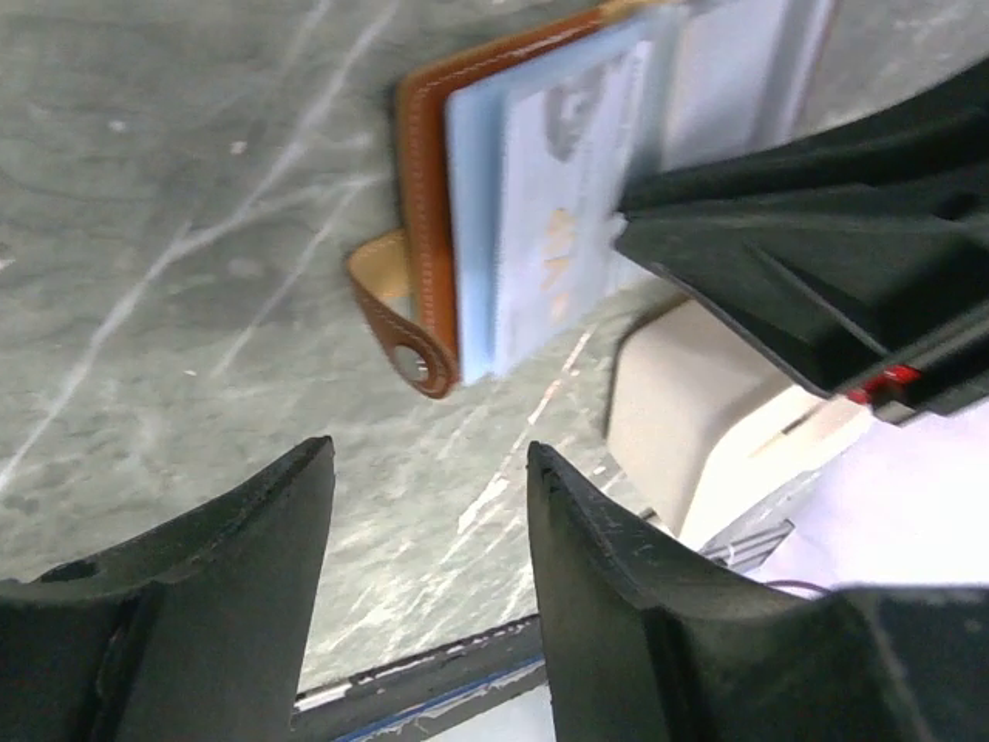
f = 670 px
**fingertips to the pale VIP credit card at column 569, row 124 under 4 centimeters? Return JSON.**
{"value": false}

